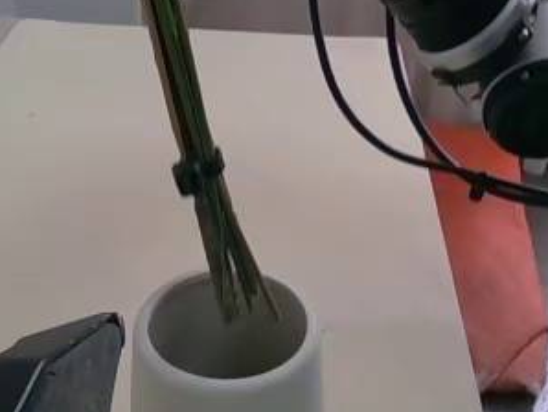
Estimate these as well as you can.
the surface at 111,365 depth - 4 inches
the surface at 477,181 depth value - 17 inches
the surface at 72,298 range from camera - 16 inches
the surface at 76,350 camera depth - 3 inches
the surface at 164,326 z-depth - 9 inches
